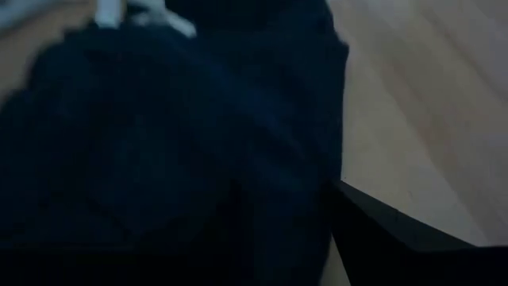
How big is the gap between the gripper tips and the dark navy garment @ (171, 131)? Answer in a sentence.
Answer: The fingertips are 6.4 cm from the dark navy garment.
